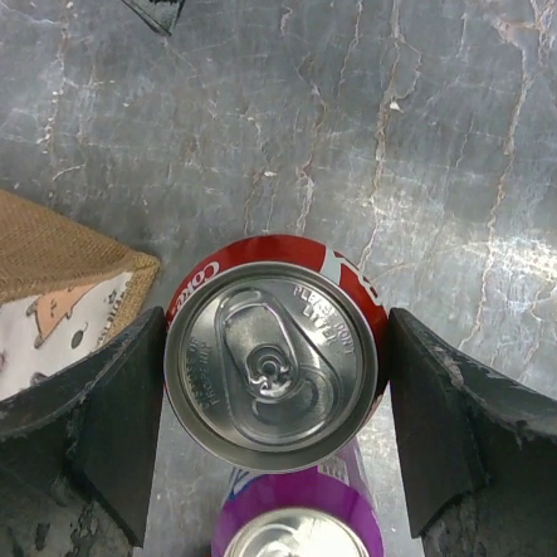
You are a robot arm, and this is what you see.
the red aluminium can at pixel x=277, y=358 breadth: 59 millimeters
the purple aluminium can at pixel x=313, y=512 observed depth: 169 millimeters
